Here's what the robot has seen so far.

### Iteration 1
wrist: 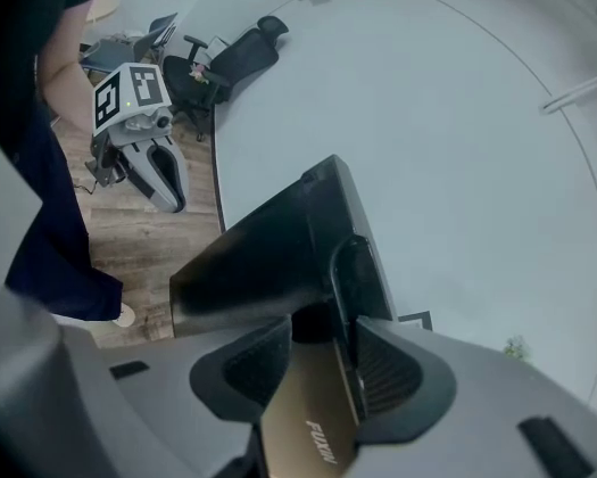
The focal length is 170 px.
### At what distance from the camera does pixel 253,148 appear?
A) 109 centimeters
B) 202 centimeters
A

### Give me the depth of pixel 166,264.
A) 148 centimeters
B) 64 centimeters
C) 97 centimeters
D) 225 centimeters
C

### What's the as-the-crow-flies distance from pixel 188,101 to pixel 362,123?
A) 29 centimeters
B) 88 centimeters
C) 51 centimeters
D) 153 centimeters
D

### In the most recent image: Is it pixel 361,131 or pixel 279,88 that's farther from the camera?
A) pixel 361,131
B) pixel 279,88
B

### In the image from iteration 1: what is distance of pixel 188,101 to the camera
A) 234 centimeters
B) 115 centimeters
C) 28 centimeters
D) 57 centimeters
B


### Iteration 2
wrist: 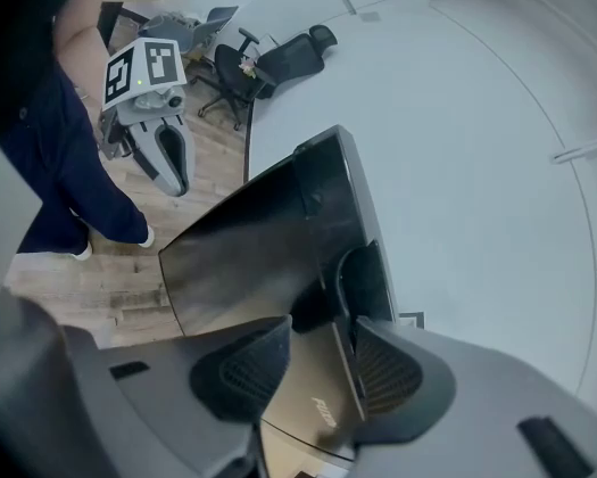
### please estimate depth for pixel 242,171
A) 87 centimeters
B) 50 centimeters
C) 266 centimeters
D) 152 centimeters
D

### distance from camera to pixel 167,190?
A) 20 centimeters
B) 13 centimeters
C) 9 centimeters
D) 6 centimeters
A

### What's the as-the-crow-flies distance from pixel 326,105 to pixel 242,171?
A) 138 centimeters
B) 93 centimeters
B

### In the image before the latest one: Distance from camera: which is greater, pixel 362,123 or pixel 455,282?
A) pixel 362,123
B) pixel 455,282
A


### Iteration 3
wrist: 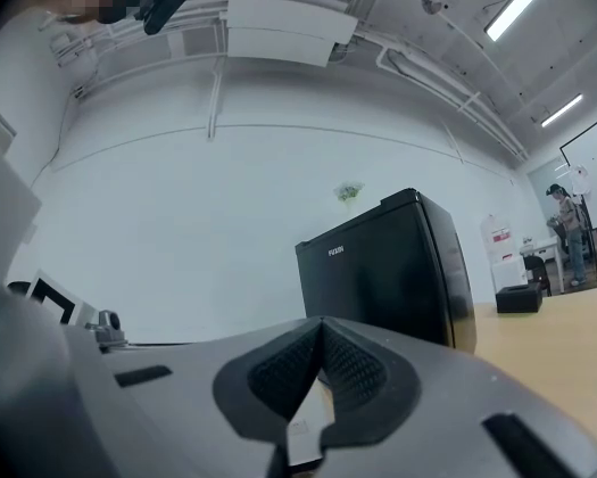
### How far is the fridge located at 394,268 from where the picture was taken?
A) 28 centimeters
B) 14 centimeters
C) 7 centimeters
A

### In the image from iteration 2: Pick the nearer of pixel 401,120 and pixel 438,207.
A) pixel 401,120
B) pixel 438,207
B

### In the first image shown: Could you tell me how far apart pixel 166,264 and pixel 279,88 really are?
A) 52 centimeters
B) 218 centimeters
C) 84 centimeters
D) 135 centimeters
D

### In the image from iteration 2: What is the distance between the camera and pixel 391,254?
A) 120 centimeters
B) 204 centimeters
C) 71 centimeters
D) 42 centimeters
C

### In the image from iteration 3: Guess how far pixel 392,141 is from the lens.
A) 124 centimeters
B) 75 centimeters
A

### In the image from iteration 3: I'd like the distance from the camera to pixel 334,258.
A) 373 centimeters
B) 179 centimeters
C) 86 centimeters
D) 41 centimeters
D

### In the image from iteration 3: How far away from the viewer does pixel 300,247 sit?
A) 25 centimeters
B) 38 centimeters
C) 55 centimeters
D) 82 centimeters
C

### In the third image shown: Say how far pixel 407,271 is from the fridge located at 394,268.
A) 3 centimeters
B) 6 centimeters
A

